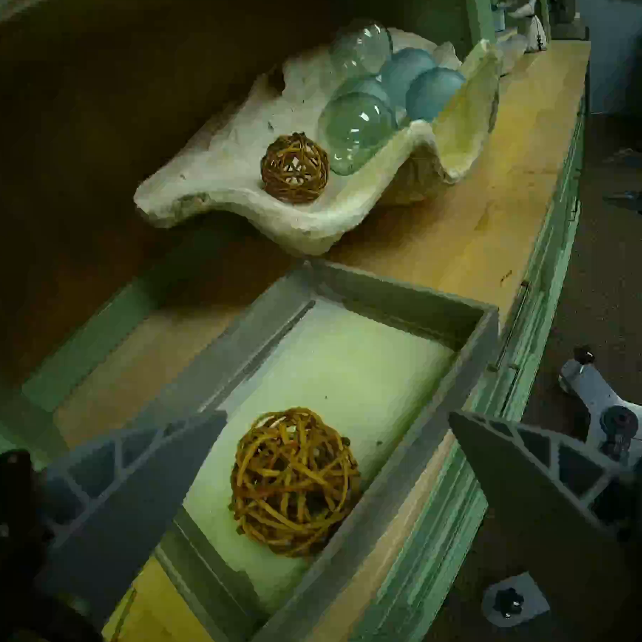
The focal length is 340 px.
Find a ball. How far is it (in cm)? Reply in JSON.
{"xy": [295, 481], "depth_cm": 17.8}
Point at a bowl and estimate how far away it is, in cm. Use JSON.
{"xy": [222, 166], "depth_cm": 39.3}
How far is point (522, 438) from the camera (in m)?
0.08
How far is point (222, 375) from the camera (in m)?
0.33
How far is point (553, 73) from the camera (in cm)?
77.1
